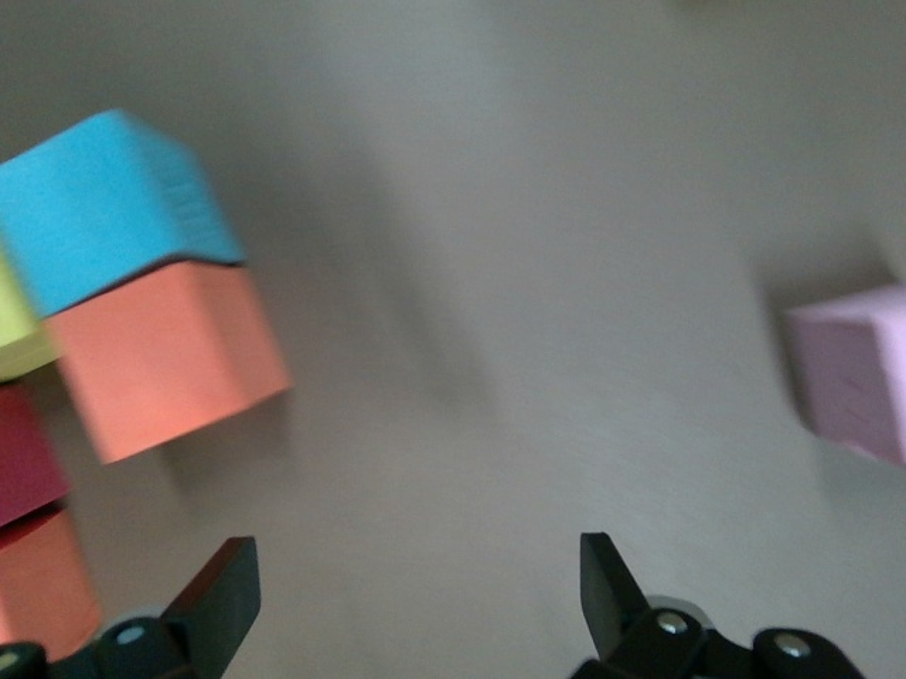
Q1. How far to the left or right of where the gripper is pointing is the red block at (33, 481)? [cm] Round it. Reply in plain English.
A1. That's 19 cm left.

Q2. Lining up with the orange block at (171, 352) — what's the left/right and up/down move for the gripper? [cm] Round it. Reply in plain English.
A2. Just 10 cm left and 5 cm up.

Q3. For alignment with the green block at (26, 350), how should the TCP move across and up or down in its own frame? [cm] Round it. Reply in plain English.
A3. Move 17 cm left and 5 cm up.

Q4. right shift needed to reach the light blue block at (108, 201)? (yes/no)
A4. No

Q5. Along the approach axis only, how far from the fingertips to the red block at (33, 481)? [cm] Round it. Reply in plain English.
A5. 10 cm or so.

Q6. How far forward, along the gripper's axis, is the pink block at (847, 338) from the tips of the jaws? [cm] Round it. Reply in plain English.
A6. About 6 cm along the axis.

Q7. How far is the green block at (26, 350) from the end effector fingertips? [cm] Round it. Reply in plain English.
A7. 20 cm from the fingertips.

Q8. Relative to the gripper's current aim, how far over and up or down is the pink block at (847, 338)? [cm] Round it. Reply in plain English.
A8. It needs 17 cm right and 5 cm up.

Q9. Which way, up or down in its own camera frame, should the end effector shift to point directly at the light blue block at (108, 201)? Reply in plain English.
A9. Move the hand up.

